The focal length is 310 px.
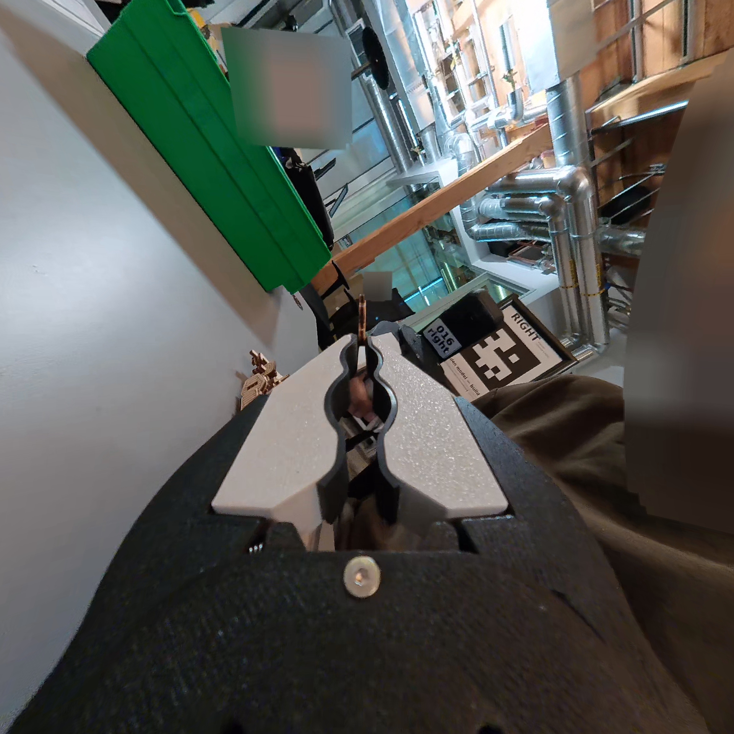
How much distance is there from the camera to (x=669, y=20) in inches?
79.95

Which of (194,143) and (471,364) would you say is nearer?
(194,143)

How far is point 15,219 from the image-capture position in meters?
0.132

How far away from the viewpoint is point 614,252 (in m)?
2.405

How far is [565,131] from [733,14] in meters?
0.870

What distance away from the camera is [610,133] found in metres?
2.481

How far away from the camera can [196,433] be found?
6.36 inches

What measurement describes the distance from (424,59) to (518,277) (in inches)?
109.95

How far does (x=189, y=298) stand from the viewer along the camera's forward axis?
0.750 feet

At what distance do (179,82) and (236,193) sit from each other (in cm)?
10.0

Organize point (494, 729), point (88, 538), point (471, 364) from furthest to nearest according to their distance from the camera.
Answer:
point (471, 364), point (88, 538), point (494, 729)

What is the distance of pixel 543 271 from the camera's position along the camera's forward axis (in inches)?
131.98

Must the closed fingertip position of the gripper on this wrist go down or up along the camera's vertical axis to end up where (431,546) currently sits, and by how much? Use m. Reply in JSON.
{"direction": "down", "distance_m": 0.048}

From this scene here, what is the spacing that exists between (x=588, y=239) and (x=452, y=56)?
289.8 centimetres

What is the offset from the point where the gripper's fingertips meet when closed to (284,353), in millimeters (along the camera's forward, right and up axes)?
(202, -95, 1)

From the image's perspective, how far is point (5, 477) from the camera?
0.283 feet

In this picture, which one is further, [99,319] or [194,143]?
[194,143]

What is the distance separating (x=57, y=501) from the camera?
3.69 inches

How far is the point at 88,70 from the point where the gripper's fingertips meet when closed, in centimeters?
37.7

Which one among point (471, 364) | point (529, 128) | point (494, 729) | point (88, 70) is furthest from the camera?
point (529, 128)

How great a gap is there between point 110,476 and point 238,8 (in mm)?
6214

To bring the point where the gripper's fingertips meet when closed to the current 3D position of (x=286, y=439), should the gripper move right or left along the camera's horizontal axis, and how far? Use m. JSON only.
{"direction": "left", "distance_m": 0.021}

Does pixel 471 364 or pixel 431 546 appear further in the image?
pixel 471 364

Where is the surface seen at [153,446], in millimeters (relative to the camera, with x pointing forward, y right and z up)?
(135, -93, -35)

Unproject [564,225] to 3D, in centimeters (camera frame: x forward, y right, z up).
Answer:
(247.5, 158.7, 113.5)

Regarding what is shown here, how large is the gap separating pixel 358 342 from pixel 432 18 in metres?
5.154

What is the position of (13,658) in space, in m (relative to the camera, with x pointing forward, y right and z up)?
(0.071, -0.082, -0.067)
